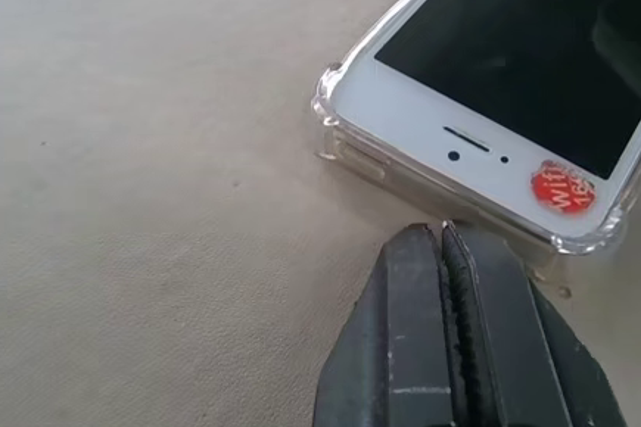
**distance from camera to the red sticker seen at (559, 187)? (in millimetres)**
103 millimetres

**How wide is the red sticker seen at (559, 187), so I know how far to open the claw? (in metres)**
0.011 metres

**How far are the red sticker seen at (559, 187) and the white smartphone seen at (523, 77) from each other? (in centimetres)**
2.6 centimetres

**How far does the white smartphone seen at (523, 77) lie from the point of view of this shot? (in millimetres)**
115 millimetres

